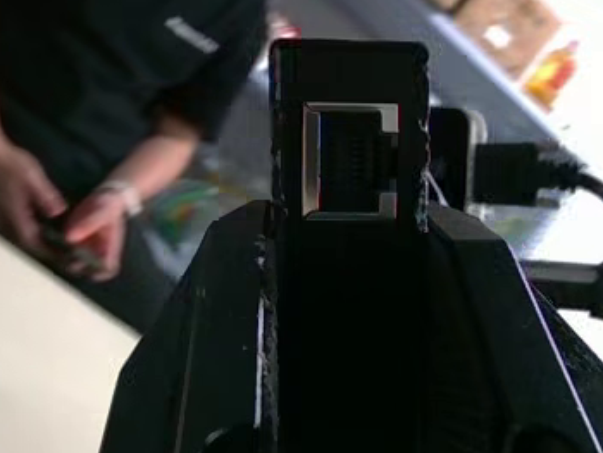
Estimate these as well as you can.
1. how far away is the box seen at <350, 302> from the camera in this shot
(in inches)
3.5 inches
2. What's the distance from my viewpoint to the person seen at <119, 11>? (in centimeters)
93.9 centimeters
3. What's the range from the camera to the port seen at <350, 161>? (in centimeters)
8.8 centimeters
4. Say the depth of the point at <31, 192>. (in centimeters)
87.1 centimeters
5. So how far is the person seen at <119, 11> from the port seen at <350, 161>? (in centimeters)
93.9 centimeters
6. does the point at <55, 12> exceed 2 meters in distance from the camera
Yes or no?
no
